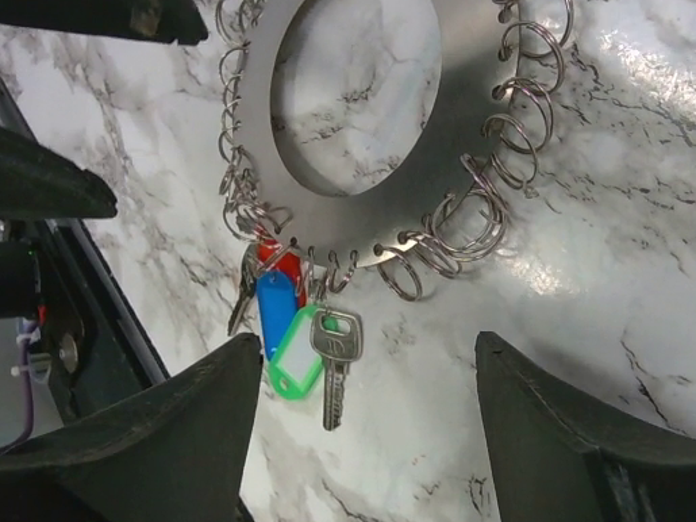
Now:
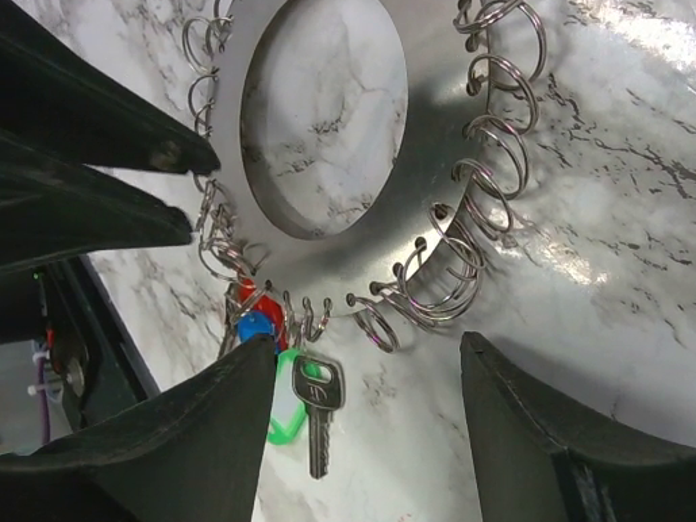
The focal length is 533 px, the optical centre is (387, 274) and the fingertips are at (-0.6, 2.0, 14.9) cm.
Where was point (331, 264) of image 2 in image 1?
[355, 222]
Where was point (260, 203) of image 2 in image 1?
[287, 166]
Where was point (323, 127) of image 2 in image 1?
[353, 96]
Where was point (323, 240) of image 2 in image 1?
[348, 199]
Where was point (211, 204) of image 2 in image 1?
[236, 169]
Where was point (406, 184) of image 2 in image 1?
[435, 144]
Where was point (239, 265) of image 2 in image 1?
[263, 226]
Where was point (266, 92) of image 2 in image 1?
[296, 66]
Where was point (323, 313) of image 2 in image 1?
[348, 265]
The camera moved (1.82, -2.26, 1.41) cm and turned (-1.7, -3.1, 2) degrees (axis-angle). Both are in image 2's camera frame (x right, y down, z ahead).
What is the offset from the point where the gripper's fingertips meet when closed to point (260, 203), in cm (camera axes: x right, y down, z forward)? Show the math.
Same point in image 1: (287, 166)
Lens distortion: small
Without the rotation = (287, 166) rotated by (1.7, 3.1, -2) degrees = (312, 154)
Shift in x = 312 - 260 = 52 px
Pixels from centre = 312 - 387 = -75 px
Depth = (focal length * move right - pixels from centre * move ahead) / shift = (533 * 1.82 - (-75) * 1.41) / 52 = (970.06 - (-105.75)) / 52 = 1075.81 / 52 = 20.7 cm
Right of the camera = (x - centre x) * depth / focal length = (260 - 387) * 20.7 / 533 = -4.9 cm
Down from the camera = (y - centre y) * depth / focal length = (203 - 274) * 20.7 / 533 = -2.8 cm
From the fingertips = (right, down, depth) - fingertips = (-4.9, -2.8, 20.7) - (-0.6, 2.0, 14.9) = (-4.3, -4.8, 5.8) cm
Between the fingers? no
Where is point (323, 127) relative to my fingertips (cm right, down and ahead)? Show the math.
Same point in image 1: (353, 96)
Lens distortion: small
Without the rotation = (353, 96) rotated by (1.7, 3.1, -2) degrees = (375, 79)
Shift in x = 375 - 323 = 52 px
Pixels from centre = 375 - 387 = -12 px
Depth = (focal length * move right - pixels from centre * move ahead) / shift = (533 * 1.82 - (-12) * 1.41) / 52 = (970.06 - (-16.92)) / 52 = 986.98 / 52 = 19.0 cm
Right of the camera = (x - centre x) * depth / focal length = (323 - 387) * 19.0 / 533 = -2.3 cm
Down from the camera = (y - centre y) * depth / focal length = (127 - 274) * 19.0 / 533 = -5.2 cm
From the fingertips = (right, down, depth) - fingertips = (-2.3, -5.2, 19.0) - (-0.6, 2.0, 14.9) = (-1.7, -7.2, 4.1) cm
Between the fingers? no
